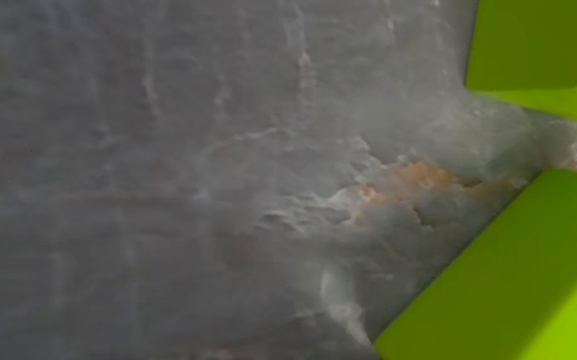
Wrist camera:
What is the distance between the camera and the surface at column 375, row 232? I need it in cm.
Approximately 8.7 cm.
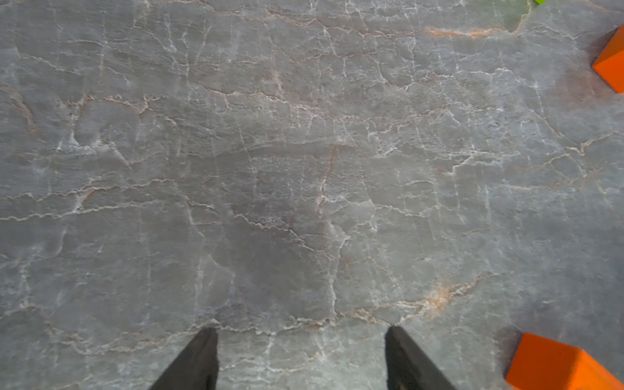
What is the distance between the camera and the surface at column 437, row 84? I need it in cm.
Approximately 18.6 cm.
